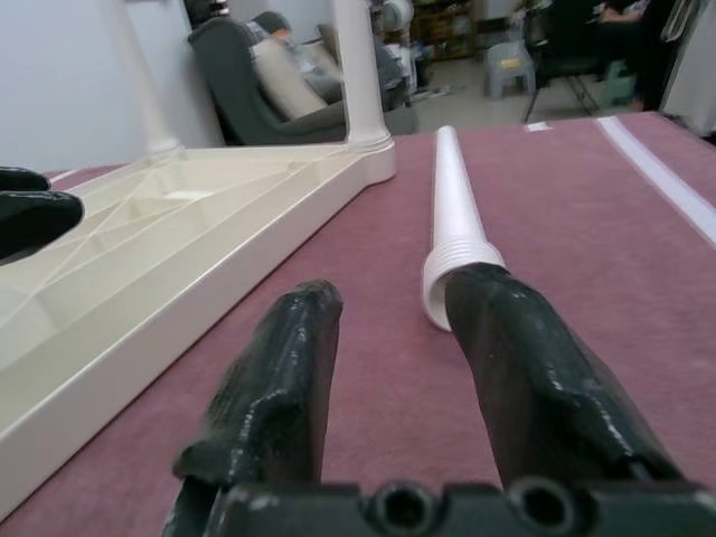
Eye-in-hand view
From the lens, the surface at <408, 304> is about 290 millimetres away.
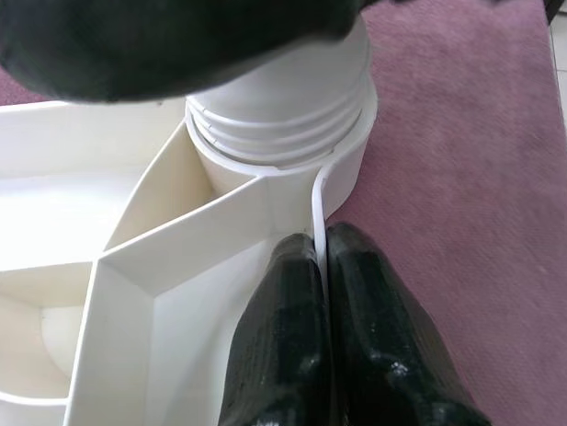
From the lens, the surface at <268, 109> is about 100 millimetres away.
